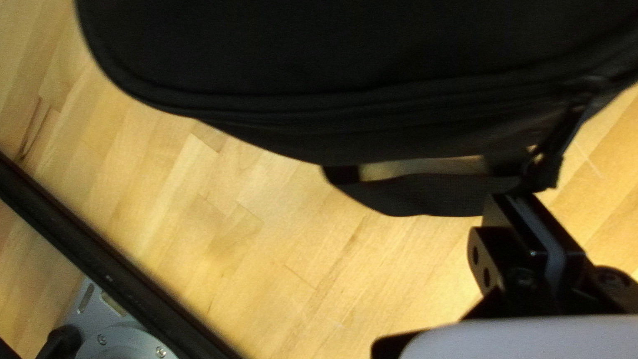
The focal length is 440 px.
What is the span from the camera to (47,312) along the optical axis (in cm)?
38.9

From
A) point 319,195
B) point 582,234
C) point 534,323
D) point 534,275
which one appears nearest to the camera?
point 534,323

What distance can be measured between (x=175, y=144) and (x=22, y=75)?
6.34 inches

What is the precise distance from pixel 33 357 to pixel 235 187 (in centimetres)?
26.7

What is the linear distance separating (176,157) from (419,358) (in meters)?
0.290

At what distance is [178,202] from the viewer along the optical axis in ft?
1.096

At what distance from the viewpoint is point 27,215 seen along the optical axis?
361mm

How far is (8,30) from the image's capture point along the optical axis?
1.245ft

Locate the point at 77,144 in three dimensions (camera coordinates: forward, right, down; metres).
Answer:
(0.364, -0.197, -0.028)

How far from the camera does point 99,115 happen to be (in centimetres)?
35.4

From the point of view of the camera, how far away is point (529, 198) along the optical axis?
14.4 cm

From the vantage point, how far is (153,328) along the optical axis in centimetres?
33.2

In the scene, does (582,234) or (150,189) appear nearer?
(582,234)

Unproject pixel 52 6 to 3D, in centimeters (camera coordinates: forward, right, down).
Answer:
(36.2, -21.3, -13.9)

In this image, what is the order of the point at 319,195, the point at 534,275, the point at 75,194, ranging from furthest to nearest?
the point at 75,194 → the point at 319,195 → the point at 534,275

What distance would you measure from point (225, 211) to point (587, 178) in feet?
0.772

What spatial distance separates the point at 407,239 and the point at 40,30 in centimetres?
33.7

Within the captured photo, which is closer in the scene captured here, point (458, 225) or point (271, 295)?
point (458, 225)

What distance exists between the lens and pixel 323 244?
296mm

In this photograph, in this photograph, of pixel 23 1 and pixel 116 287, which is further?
pixel 23 1

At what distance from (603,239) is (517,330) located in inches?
8.06

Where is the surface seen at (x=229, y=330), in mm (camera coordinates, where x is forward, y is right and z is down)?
(327, -67, 114)

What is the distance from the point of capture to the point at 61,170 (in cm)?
37.1
